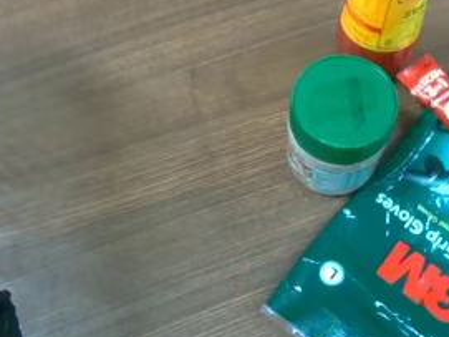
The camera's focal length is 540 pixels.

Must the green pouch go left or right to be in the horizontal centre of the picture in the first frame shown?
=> left
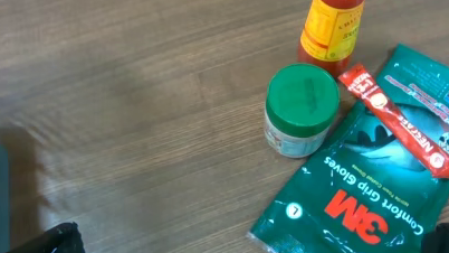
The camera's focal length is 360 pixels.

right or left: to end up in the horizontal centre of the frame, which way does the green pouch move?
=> left
